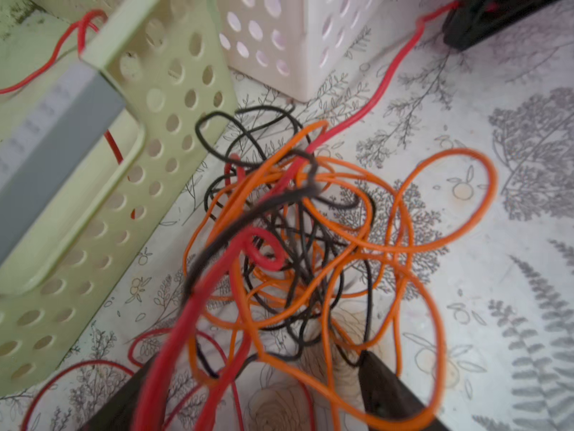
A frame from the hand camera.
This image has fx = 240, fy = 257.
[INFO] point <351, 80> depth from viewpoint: 6.3 inches
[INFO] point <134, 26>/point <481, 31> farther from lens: Point <481, 31>
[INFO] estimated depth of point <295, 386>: 4.4 inches
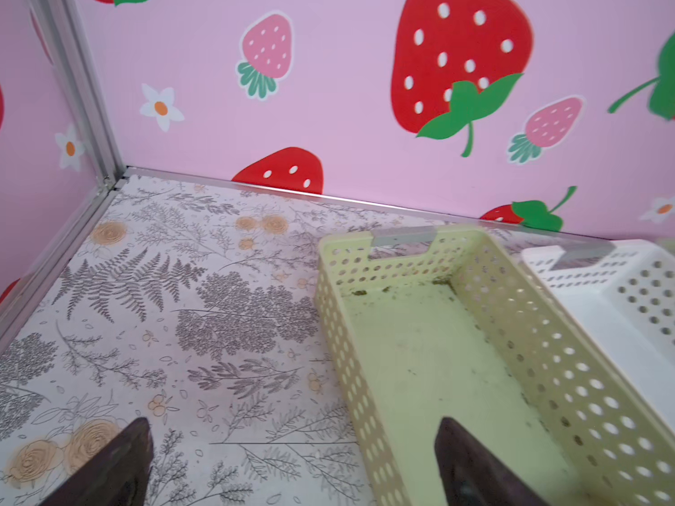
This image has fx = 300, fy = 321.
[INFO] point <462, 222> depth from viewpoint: 21.9 inches
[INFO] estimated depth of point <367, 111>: 17.6 inches
